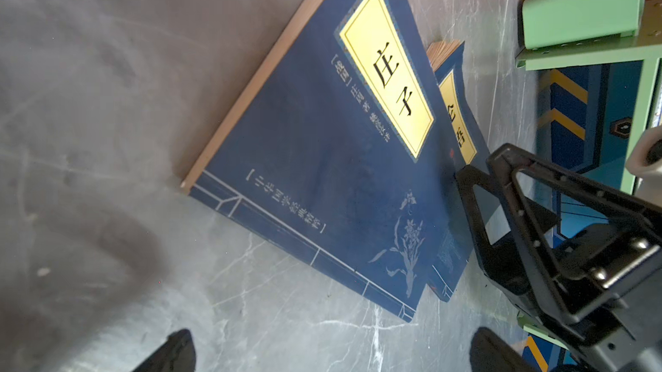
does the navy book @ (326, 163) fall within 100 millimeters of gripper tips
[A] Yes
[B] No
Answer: A
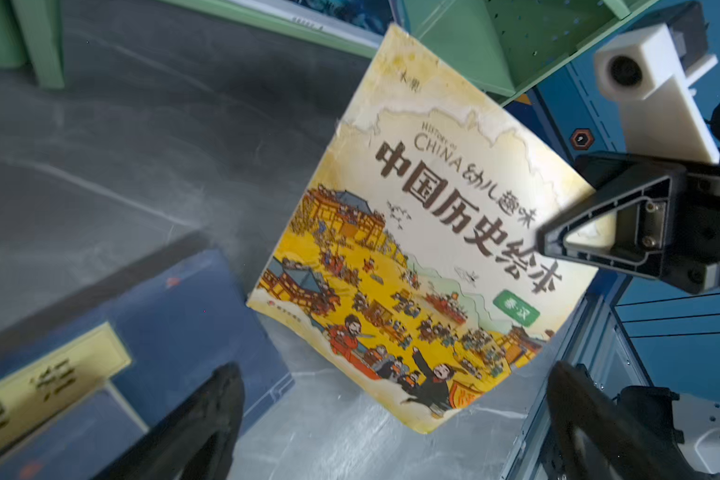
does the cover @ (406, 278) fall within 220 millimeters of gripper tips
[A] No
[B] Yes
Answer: B
